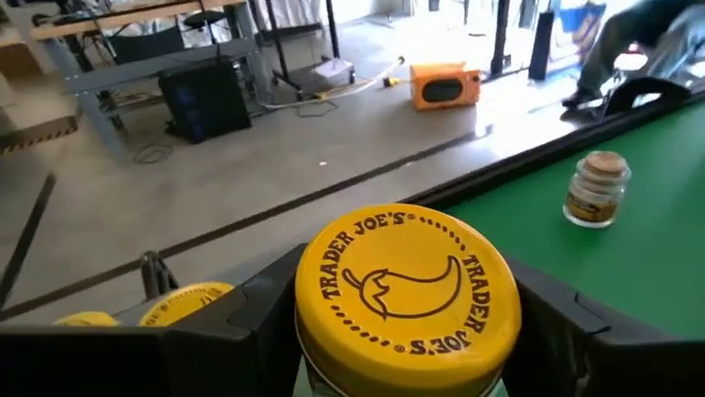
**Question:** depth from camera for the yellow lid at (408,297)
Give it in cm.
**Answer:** ~7 cm

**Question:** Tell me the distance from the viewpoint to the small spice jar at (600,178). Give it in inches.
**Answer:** ~11 in

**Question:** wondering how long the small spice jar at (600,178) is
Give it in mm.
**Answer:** ~67 mm

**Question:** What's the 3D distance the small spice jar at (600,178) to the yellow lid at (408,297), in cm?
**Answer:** ~29 cm

